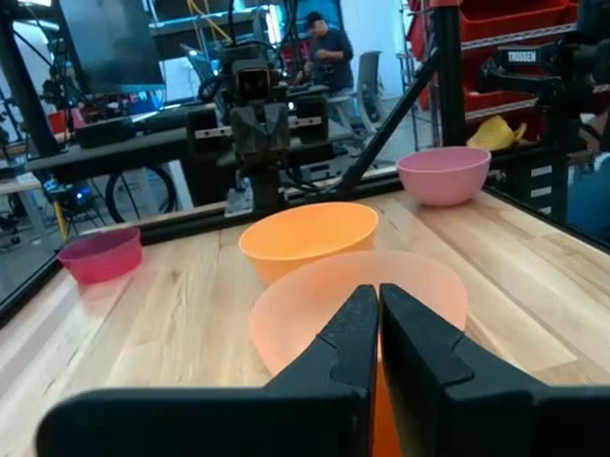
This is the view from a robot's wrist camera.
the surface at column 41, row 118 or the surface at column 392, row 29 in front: surface at column 41, row 118
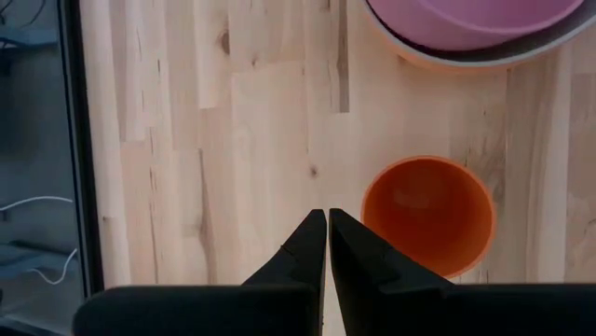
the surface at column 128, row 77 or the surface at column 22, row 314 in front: surface at column 128, row 77
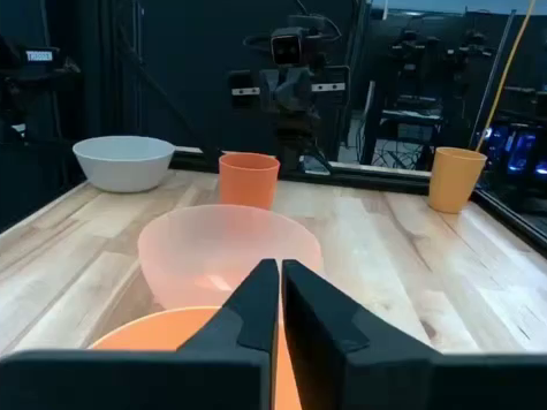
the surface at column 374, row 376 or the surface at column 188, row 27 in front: surface at column 374, row 376
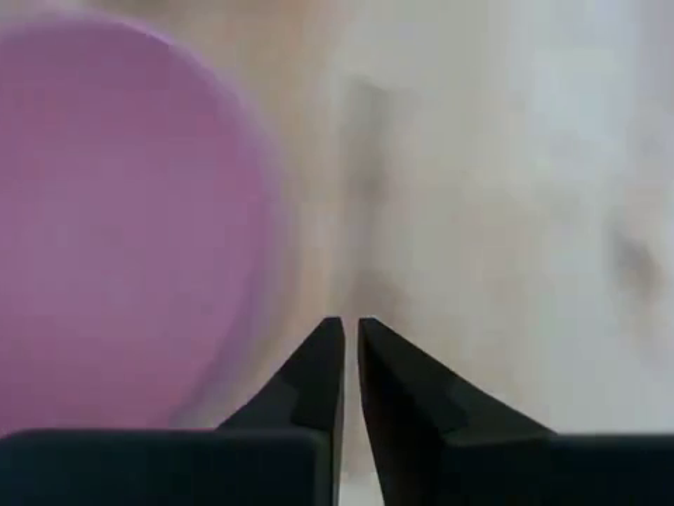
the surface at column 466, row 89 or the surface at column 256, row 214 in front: surface at column 256, row 214
